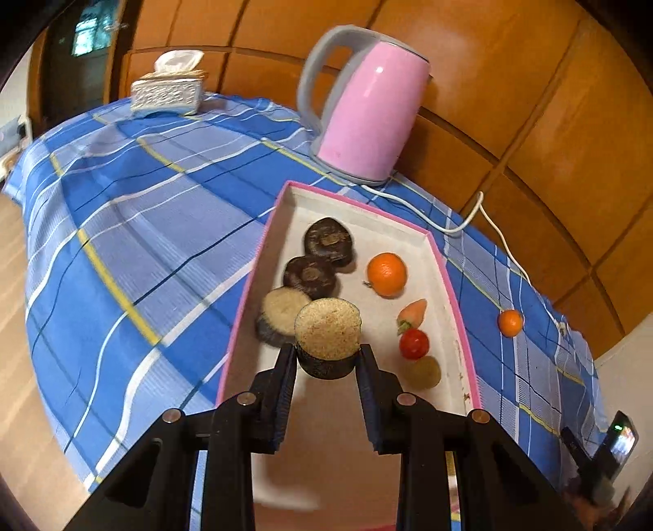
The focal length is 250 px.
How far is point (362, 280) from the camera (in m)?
0.233
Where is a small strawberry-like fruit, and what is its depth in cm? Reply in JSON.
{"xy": [413, 313], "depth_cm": 20.3}
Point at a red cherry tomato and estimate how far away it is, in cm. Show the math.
Position in the image: (413, 344)
Edge pixels: (399, 351), (428, 337)
Size in pixels = sqrt((428 - 399)^2 + (351 - 337)^2) = 32 px
True size ≈ 2.5 cm
Depth = focal length * true size / size in pixels = 250 * 2.5 / 32 = 19.5 cm
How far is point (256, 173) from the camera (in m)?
0.297
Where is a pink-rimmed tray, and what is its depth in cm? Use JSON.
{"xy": [435, 313], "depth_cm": 23.6}
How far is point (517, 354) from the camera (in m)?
0.272
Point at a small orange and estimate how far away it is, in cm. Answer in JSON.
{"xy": [510, 323], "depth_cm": 27.3}
